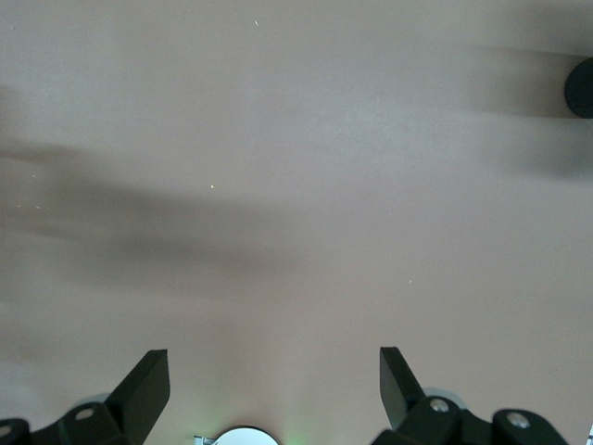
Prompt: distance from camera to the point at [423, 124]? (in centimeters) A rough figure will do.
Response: roughly 60 centimeters

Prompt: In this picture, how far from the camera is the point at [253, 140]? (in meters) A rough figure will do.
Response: roughly 0.61 meters

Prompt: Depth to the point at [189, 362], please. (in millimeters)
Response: roughly 686 millimeters

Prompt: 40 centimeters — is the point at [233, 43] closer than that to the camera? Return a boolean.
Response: false

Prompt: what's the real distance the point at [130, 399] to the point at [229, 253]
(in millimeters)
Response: roughly 535 millimeters

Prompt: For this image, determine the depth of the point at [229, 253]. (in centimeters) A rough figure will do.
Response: roughly 64 centimeters

